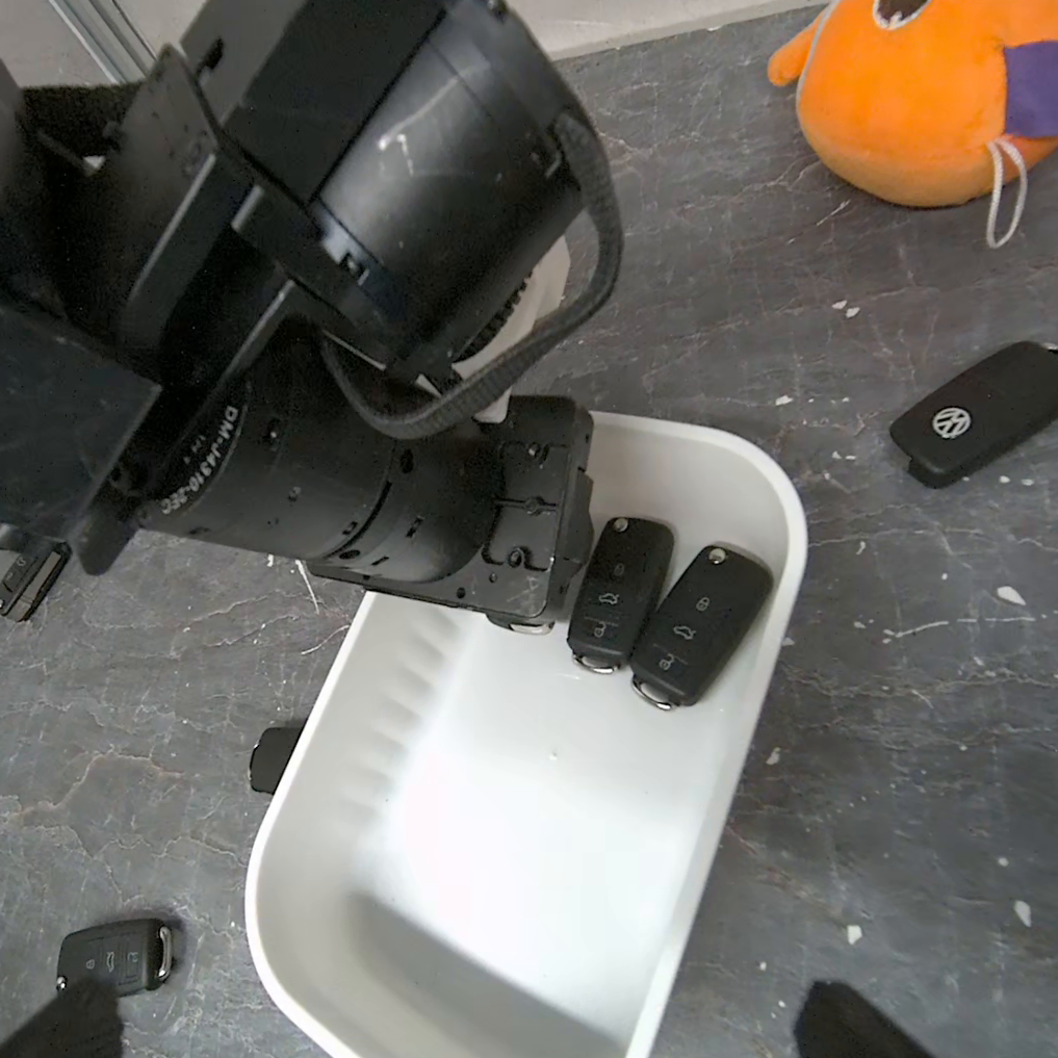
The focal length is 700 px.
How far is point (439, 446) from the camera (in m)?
0.197
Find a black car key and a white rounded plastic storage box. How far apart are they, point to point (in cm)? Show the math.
Black car key: at (710, 608), depth ≈ 28.6 cm
White rounded plastic storage box: at (495, 821), depth ≈ 30.9 cm
Gap in the image plane ≈ 12.4 cm
Depth gap = 30.9 − 28.6 = 2.3 cm
Total distance = √(gap in the image plane² + depth gap²) = √(12.4² + 2.3²) = 12.6 cm
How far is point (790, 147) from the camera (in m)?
0.381
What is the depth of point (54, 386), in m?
0.108
